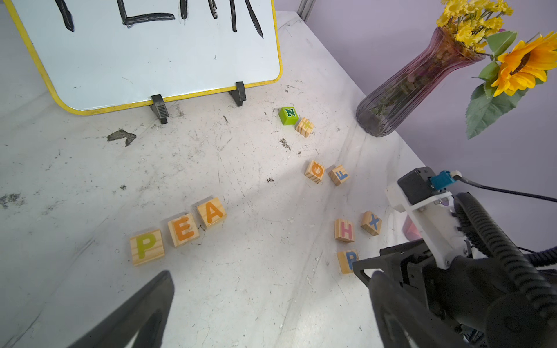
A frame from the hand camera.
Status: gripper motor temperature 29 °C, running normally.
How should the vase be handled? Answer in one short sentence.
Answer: Grip it gently and keep it upright so it doesn't tip or break.
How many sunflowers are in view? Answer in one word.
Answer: One
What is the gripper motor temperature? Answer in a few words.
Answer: 29 °C
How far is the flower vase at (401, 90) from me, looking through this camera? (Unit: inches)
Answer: About 16.4 inches
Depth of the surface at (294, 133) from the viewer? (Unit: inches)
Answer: About 15.8 inches
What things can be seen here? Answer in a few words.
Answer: Letter blocks, a whiteboard, a vase of flowers, robot arm
